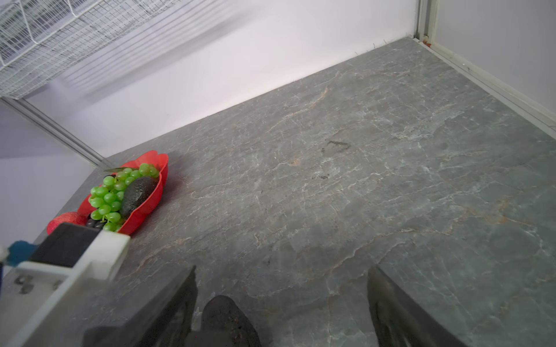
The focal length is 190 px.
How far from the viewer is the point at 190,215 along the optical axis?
36.8 cm

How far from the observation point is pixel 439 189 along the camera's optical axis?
0.232 metres

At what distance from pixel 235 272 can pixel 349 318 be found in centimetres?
14.9

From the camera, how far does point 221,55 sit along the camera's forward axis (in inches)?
21.54

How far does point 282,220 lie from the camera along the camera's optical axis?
0.936 feet

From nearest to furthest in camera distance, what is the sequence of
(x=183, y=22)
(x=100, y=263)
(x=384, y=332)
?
1. (x=384, y=332)
2. (x=100, y=263)
3. (x=183, y=22)

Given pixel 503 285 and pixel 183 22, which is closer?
pixel 503 285

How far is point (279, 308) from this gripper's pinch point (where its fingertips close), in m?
0.157

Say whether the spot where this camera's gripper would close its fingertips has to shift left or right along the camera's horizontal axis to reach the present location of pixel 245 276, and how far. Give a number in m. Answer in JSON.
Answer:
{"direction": "left", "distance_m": 0.045}

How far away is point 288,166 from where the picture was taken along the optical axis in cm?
34.9

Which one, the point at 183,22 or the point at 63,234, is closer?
the point at 63,234

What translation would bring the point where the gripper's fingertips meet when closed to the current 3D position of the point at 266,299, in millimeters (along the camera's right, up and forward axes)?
(-15, -95, 134)

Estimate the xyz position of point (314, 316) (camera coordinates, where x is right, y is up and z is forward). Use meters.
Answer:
(0.035, -0.145, 0.201)

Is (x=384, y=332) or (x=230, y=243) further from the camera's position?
(x=230, y=243)

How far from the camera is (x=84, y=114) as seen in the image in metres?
0.670

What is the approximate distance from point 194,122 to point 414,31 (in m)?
0.674

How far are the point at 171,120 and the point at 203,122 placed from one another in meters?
0.151

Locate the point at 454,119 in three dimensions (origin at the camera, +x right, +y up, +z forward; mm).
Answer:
(252, 65, 282)

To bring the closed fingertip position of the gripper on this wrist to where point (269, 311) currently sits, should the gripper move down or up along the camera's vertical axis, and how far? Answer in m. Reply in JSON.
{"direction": "down", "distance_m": 0.102}

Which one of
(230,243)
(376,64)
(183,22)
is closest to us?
(230,243)

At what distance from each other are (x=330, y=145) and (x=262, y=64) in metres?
0.352

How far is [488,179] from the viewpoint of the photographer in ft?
0.719

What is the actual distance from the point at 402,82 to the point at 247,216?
37.4 cm

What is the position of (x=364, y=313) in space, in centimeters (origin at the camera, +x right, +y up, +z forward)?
(8.1, -13.3, 18.8)

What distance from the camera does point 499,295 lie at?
16.2cm

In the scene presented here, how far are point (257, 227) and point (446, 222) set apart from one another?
231 millimetres

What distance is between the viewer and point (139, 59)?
558 millimetres
